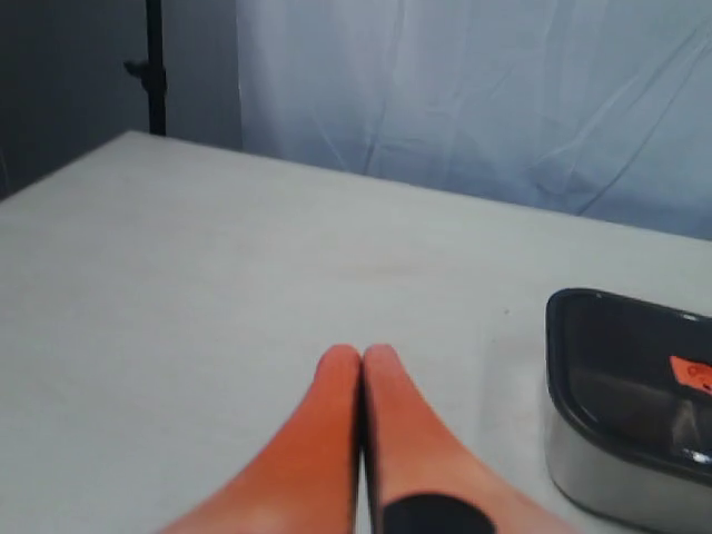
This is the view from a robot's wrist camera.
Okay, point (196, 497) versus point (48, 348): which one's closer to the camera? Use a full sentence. Of point (196, 497) and point (48, 348), the one in front from the camera's view is point (196, 497).
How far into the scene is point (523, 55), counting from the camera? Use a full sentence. The camera is separated from point (523, 55) by 65.1 cm.
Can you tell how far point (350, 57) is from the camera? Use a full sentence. From the lens, point (350, 57) is about 69.9 cm away.
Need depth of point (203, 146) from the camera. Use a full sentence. The camera's distance to point (203, 146) comes out to 72.3 cm.
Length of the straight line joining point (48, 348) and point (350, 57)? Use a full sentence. The distance separating point (48, 348) and point (350, 57) is roughly 48.8 cm.
